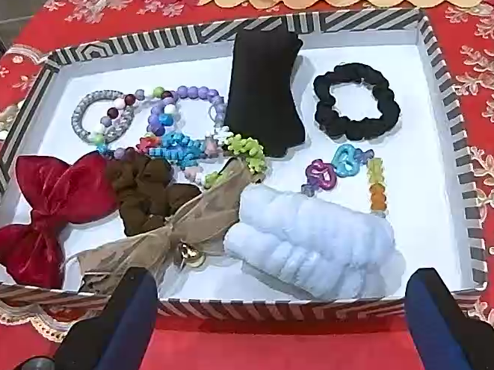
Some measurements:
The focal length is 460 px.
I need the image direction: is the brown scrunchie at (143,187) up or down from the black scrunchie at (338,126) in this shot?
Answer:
Down
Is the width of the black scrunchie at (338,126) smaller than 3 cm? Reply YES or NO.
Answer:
NO
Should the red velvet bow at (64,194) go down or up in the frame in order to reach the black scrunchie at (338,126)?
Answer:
Up
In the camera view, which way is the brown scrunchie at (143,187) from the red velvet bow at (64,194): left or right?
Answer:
Right
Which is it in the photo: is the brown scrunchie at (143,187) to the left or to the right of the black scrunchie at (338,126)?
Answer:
Left
